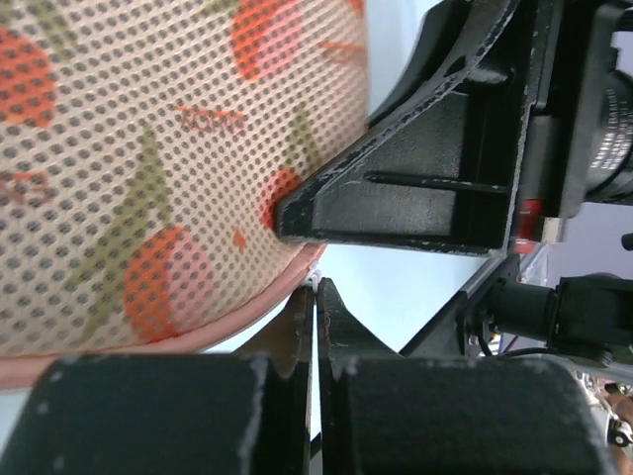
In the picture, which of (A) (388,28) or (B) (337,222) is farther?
(A) (388,28)

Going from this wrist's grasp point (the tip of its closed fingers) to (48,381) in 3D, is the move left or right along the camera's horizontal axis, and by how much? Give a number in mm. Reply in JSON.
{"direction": "left", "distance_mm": 21}

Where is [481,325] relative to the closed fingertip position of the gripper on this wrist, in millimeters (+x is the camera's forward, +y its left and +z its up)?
(279, -190, -78)

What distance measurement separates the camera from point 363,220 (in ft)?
0.44

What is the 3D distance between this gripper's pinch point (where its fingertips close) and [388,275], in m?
0.15

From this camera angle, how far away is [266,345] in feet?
0.27

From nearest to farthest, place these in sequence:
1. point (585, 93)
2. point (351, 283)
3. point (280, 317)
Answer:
point (280, 317) < point (585, 93) < point (351, 283)

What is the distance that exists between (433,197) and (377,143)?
0.03 meters

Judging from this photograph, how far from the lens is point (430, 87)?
13.5 centimetres

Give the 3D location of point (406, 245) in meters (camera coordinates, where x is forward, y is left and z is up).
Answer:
(0.136, -0.033, -0.002)

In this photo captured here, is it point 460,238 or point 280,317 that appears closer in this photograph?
point 280,317

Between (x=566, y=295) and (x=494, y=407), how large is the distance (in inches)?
17.46

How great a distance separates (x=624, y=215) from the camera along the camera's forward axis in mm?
602

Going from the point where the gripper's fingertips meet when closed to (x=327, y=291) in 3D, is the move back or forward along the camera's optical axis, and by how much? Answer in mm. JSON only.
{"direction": "back", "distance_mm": 24}

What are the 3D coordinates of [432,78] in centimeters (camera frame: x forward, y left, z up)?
(14.2, -4.4, 6.0)

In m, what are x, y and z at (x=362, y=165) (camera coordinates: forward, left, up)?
(0.131, -0.017, 0.025)

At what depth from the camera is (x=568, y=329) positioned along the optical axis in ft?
1.25

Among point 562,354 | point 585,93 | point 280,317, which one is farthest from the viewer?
point 562,354

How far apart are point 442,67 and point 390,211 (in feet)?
0.19

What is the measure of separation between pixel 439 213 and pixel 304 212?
5.2cm

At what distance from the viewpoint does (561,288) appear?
1.351 feet

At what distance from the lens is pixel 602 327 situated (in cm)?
36.2

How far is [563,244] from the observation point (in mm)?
674

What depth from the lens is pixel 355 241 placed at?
0.435ft

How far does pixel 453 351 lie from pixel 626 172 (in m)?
0.28

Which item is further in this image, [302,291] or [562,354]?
[562,354]
